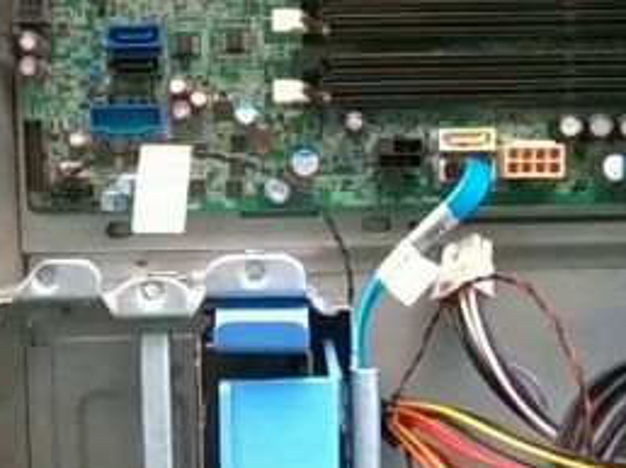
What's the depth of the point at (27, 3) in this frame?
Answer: 29.4 centimetres
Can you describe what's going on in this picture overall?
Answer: This is the inside of a computer case, with a green circuit board along the top and a bare metal chassis below it. A blue plastic bracket sits in the lower part, and a blue cable with a white label curves up to the board. Bundles of colourful wires run along the lower right.
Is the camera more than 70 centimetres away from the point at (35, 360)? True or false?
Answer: false
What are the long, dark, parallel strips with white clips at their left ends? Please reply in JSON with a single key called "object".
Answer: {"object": "memory module slots"}
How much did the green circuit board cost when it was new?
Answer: I can't tell what the board cost from a photo.
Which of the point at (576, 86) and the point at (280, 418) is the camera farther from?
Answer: the point at (576, 86)
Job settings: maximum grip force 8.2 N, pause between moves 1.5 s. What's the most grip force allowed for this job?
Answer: The maximum grip force is 8.2 N.
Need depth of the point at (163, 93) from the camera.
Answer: 30.2 centimetres
